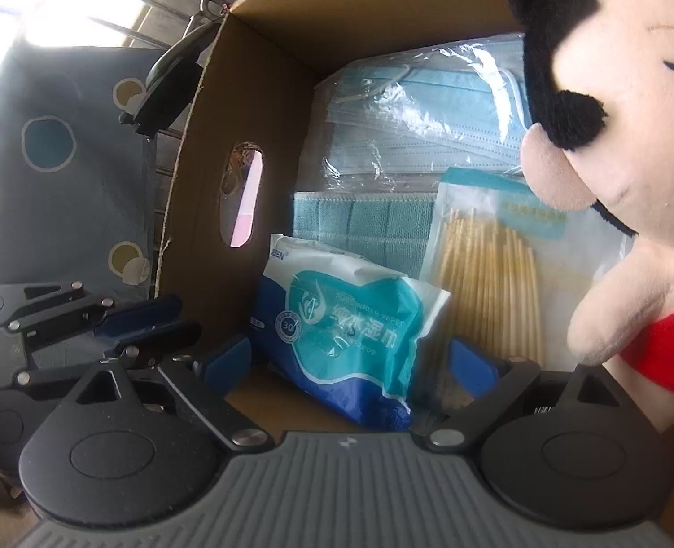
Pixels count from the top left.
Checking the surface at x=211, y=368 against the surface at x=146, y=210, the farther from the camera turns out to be the surface at x=146, y=210.
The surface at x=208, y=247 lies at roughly 23 cm from the camera.
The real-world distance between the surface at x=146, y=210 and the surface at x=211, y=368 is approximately 132 cm.
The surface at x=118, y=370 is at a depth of 8 cm.
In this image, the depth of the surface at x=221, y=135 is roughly 22 cm.
